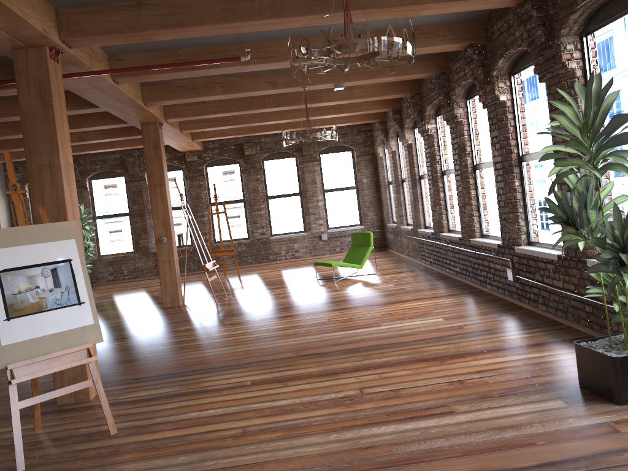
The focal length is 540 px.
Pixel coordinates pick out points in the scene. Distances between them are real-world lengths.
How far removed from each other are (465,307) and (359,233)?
398 centimetres

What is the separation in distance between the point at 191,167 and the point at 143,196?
1.41 meters

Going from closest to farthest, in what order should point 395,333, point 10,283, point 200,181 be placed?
1. point 10,283
2. point 395,333
3. point 200,181

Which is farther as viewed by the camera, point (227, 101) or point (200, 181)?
point (200, 181)

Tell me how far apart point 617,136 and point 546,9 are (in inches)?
86.7

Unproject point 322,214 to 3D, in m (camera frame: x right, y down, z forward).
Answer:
(0.22, 0.12, 14.12)

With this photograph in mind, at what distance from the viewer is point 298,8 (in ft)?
15.7

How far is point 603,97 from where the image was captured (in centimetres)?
336

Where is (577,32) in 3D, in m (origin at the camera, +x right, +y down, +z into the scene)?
(2.34, -1.58, 4.83)

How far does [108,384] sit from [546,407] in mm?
3827

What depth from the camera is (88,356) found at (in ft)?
12.9

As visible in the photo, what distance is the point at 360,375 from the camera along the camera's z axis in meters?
4.55

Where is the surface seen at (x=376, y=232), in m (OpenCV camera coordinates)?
(1.63, 0.58, 14.20)

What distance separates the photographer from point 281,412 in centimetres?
395

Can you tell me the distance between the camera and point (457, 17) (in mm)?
6220

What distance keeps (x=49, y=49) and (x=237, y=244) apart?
9.53 meters

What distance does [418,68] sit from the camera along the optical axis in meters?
7.83

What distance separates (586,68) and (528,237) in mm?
2185

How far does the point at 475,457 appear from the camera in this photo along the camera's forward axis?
298 centimetres

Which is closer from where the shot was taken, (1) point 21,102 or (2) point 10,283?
(2) point 10,283

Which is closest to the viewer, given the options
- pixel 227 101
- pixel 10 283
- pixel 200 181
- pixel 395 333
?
pixel 10 283

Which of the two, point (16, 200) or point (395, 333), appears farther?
point (395, 333)

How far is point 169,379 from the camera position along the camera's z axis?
16.6ft
